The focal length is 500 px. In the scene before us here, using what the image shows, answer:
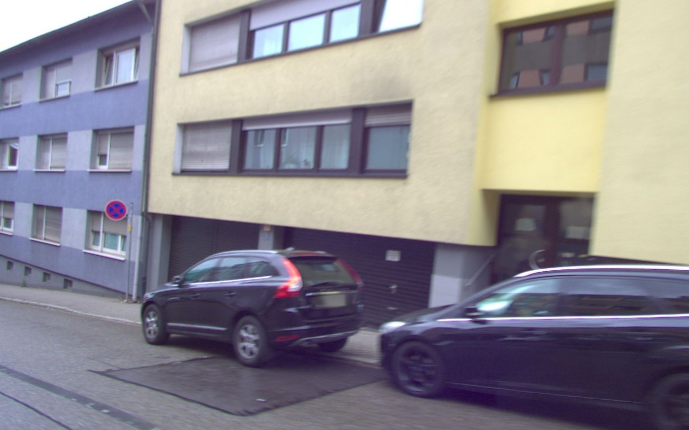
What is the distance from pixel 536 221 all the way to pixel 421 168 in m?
2.36

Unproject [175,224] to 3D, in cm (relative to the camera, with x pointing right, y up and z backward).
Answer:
(-515, -30, -1544)

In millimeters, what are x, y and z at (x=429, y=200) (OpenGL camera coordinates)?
(1542, 257, -8993)

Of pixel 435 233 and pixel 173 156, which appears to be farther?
pixel 173 156

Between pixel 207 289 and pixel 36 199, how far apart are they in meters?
17.2

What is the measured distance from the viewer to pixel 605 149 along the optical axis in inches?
293

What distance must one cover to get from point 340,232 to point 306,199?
1030 mm

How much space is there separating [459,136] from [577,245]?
2.81 meters

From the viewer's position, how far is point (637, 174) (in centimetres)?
681

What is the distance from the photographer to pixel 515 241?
31.0ft

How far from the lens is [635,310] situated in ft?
13.7

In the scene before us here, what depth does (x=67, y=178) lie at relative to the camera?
19.4 m

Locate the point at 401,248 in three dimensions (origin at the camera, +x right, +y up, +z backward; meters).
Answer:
(1.15, -0.66, -9.96)

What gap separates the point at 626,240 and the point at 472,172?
2653mm

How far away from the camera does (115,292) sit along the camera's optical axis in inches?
660

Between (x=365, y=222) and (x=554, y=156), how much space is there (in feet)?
12.2

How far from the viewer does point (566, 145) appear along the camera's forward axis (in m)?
7.85

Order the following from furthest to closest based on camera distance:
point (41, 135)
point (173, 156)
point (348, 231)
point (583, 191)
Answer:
point (41, 135) → point (173, 156) → point (348, 231) → point (583, 191)

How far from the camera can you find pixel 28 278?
21449 mm

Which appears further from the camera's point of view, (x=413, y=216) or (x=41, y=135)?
(x=41, y=135)

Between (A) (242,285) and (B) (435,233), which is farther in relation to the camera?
(B) (435,233)

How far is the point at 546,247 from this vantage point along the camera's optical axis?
29.3 ft

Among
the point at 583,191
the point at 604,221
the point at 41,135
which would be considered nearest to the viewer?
the point at 604,221
